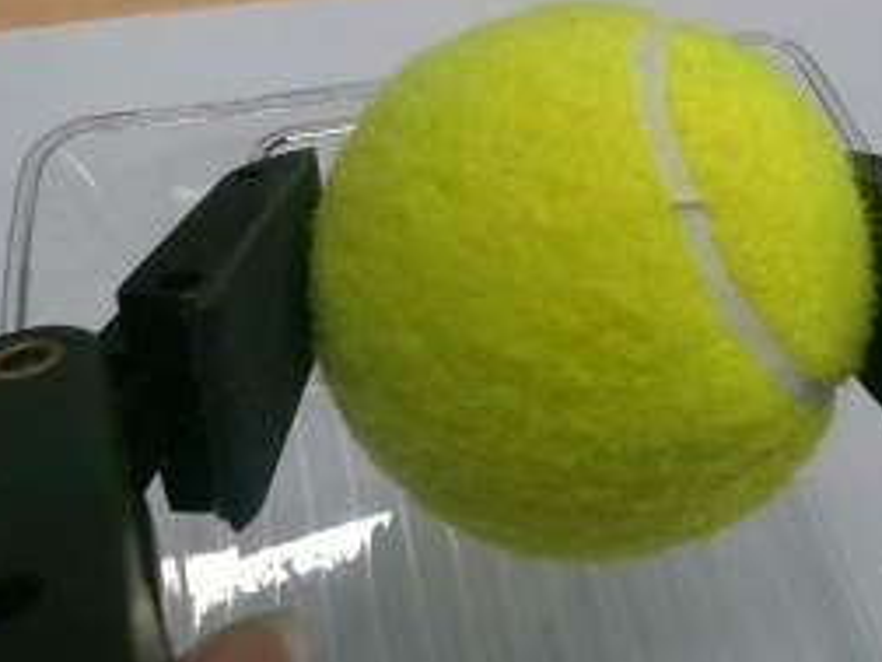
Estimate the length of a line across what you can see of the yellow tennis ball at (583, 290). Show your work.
Real span ≈ 5.4 cm
Edge pixels: (466, 526), (711, 34)
Span in the image = √((711 - 466)² + (526 - 34)²) = 550 px
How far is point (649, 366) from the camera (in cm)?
6.2
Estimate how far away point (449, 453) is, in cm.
7.1
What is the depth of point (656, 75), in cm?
6.6
